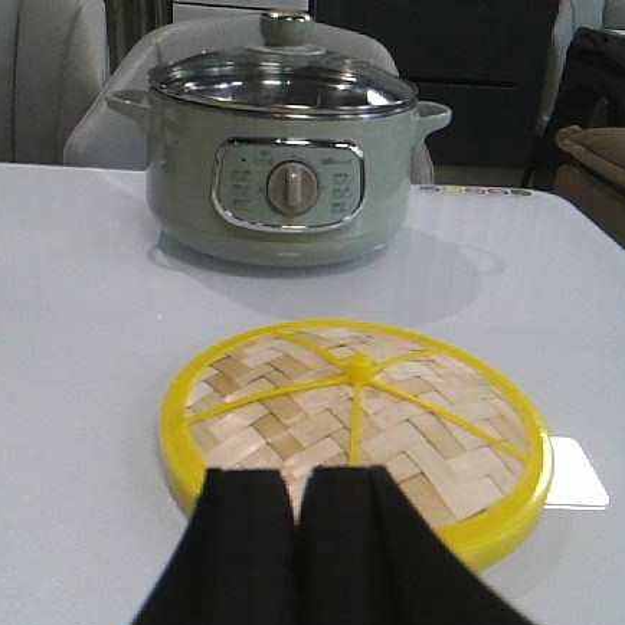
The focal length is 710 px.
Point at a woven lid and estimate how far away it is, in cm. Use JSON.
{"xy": [298, 396], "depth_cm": 38.3}
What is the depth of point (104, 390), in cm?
44.0
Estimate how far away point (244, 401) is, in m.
0.385
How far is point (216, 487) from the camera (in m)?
0.108
